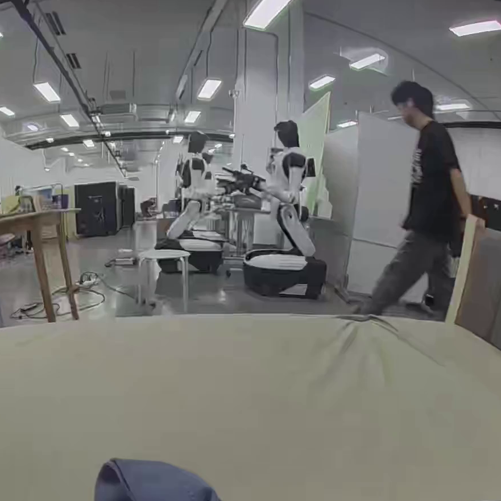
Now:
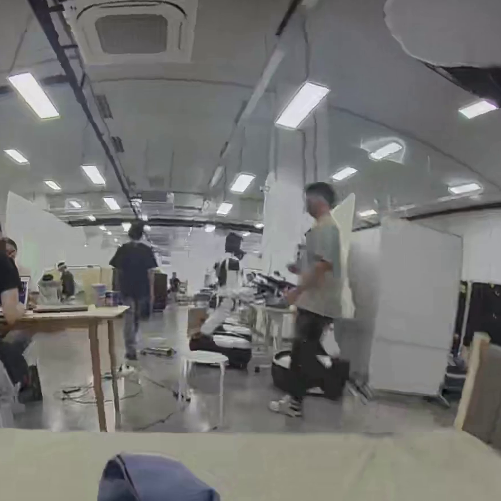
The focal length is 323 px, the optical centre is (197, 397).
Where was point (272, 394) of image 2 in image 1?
[244, 296]
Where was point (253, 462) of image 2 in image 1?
[197, 340]
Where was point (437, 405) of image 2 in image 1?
[422, 313]
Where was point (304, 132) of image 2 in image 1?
[276, 35]
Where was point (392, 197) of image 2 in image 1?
[374, 108]
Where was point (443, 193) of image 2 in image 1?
[429, 107]
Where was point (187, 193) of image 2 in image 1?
[152, 105]
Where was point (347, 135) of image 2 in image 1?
[324, 43]
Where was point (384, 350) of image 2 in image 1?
[364, 252]
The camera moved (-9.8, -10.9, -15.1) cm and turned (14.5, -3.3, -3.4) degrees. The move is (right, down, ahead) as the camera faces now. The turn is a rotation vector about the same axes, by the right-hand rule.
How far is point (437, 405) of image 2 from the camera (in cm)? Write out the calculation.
Match in image 1: (422, 313)
Lens distortion: too large to triangulate
Estimated depth ≈ 273.0 cm
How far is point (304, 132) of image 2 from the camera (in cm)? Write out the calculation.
Match in image 1: (276, 35)
Lens distortion: too large to triangulate
Estimated depth ≈ 435.4 cm
